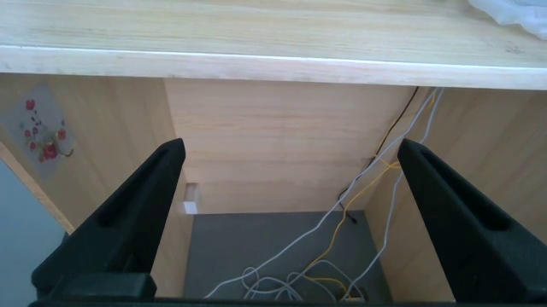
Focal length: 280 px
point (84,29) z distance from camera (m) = 0.206
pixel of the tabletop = (255,34)
